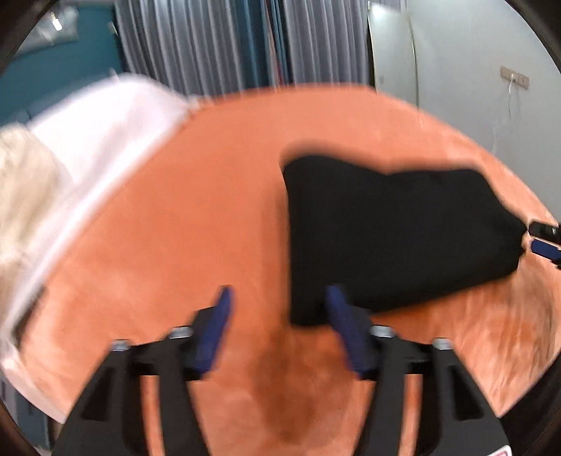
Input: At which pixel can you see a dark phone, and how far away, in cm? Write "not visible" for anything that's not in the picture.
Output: not visible
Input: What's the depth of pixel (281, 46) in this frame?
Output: approximately 136.3 cm
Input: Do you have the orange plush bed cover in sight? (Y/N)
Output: Y
